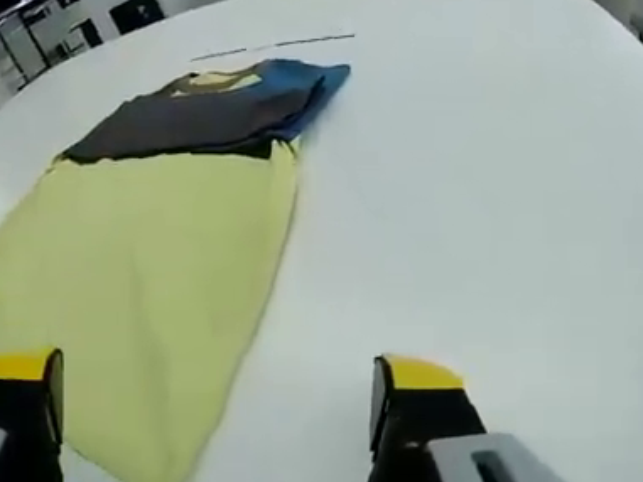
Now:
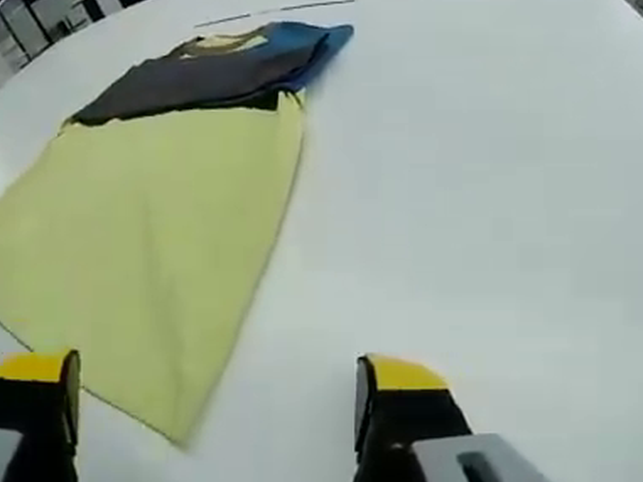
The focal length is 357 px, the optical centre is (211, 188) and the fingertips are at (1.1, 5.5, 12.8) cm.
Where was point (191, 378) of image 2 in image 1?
[179, 444]
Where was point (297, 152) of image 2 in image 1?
[290, 207]
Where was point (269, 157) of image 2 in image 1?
[260, 211]
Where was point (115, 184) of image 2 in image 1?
[103, 231]
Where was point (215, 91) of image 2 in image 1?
[207, 135]
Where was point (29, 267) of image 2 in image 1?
[17, 311]
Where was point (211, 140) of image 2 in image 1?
[202, 189]
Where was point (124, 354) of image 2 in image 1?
[112, 408]
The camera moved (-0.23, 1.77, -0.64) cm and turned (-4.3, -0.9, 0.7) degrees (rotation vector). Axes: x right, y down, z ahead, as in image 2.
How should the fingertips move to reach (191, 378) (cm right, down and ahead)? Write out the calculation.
Same point in image 1: (179, 444)
Lens distortion: too large to triangulate
Depth by eye ≈ 14.0 cm
Right of the camera ≈ -0.9 cm
Down from the camera ≈ 8.3 cm
From the fingertips = (right, down, depth) - fingertips = (-0.9, 8.3, 14.0) - (1.1, 5.5, 12.8) = (-2.0, 2.8, 1.2) cm
Between the fingers? no
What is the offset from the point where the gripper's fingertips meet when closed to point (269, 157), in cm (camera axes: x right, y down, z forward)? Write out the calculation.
Same point in image 1: (260, 211)
Lens distortion: small
With the camera's turn undone = (260, 211) rotated by (4.3, 0.9, -0.7) degrees = (266, 184)
Parallax in y = 184 - 157 = 27 px
Pixels from centre = 184 - 188 = -4 px
Depth = (focal length · move down - pixels from centre · move ahead) / parallax = (357 · 1.77 - (-4) · (-0.64)) / 27 = (631.89 - 2.56) / 27 = 629.33 / 27 = 23.3 cm
Right of the camera = (x - centre x) · depth / focal length = (269 - 211) · 23.3 / 357 = 3.8 cm
Down from the camera = (y - centre y) · depth / focal length = (157 - 188) · 23.3 / 357 = -2.0 cm
From the fingertips = (right, down, depth) - fingertips = (3.8, -2.0, 23.3) - (1.1, 5.5, 12.8) = (2.7, -7.5, 10.5) cm
Between the fingers? no
